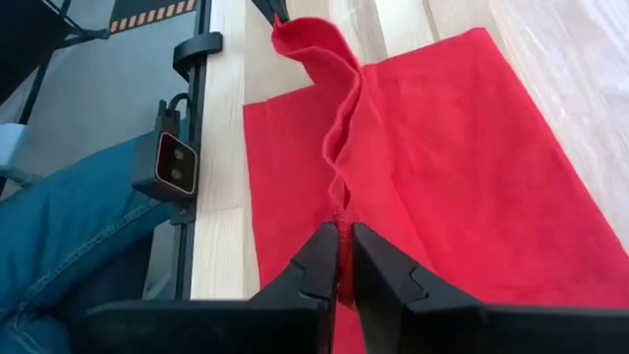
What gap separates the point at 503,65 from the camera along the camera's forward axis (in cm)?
25.3

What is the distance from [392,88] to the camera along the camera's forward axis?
10.70 inches

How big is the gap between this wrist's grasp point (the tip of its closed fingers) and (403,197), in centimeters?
13.5

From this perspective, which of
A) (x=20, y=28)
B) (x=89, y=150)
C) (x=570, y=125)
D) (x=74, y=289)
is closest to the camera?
(x=570, y=125)

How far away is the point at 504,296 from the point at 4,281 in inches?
26.53

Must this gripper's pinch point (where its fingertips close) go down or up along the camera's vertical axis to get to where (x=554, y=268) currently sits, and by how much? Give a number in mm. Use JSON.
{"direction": "down", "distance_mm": 37}

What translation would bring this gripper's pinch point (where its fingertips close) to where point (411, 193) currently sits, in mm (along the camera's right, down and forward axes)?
(60, -8, 125)

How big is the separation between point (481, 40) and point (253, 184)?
0.23 meters

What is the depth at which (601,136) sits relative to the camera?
0.715 feet

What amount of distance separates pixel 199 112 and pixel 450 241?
0.26 metres

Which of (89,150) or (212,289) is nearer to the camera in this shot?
(212,289)

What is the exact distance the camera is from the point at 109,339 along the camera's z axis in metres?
0.04

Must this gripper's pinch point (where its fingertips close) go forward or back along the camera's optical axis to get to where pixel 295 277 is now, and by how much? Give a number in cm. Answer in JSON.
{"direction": "back", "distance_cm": 4.3}

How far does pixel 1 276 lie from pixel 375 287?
0.66 meters

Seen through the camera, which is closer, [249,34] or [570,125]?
[570,125]

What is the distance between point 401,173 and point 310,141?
0.08m

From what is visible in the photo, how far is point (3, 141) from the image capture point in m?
0.57

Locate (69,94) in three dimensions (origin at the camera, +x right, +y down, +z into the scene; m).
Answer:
(-1.195, -0.407, 1.530)

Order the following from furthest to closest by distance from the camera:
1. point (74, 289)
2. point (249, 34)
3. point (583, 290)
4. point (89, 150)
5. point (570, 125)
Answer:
point (89, 150) → point (74, 289) → point (249, 34) → point (570, 125) → point (583, 290)

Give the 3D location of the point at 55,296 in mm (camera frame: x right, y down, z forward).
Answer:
(-426, 193, 517)

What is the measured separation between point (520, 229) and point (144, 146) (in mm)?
276

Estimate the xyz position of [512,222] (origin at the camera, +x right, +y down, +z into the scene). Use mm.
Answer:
(131, 29, 210)

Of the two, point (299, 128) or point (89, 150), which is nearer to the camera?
point (299, 128)

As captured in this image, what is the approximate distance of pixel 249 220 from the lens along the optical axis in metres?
0.26

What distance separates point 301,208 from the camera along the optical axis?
25.2 cm

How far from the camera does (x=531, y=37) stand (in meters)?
0.26

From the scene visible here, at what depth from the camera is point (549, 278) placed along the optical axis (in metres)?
0.19
